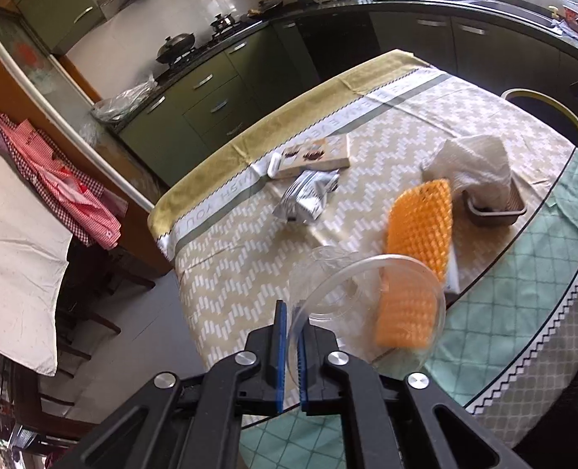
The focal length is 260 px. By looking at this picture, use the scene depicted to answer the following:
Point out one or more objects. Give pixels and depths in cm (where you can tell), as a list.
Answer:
- orange sponge (419, 227): 18.5 cm
- clear plastic cup (359, 302)
- crumpled silver wrapper (307, 195): 28.5 cm
- brown tray (497, 216): 17.8 cm
- table (251, 231): 32.9 cm
- white cloth (476, 164): 19.7 cm

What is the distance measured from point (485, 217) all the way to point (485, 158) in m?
0.062

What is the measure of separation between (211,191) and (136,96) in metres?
1.450

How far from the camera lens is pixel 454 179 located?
214mm

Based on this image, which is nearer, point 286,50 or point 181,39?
point 181,39

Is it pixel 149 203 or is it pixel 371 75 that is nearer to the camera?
pixel 371 75

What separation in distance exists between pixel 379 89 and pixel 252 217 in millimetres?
335

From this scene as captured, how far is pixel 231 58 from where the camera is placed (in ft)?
4.499

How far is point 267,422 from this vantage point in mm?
190

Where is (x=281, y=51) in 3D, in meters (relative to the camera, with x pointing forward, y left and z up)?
(1.495, 0.051, 1.312)

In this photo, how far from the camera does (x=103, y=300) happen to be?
5.521 feet

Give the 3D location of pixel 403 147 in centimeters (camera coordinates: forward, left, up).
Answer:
(30.3, -15.2, 11.8)

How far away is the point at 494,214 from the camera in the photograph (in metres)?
0.179

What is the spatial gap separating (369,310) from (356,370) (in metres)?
0.114

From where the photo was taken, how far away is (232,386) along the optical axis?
62mm

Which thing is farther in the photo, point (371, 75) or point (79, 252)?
point (79, 252)

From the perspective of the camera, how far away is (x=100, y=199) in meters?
0.960

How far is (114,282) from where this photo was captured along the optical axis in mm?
1718
